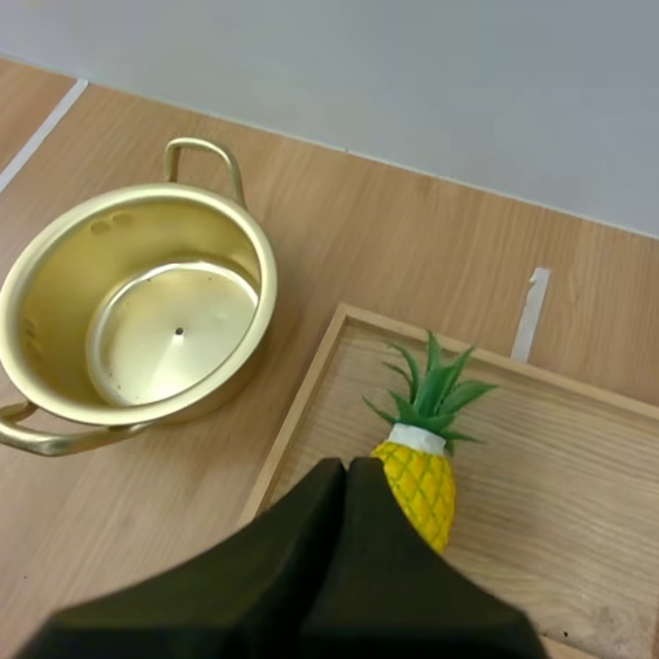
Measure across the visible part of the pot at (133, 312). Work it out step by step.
True size ≈ 16.3 cm
Edges: (20, 390), (259, 229)
Size in the image = sqrt((259 - 20)^2 + (390 - 229)^2) = 288 px
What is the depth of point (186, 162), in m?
0.456
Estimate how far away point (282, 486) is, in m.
0.335
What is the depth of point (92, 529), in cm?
33.2
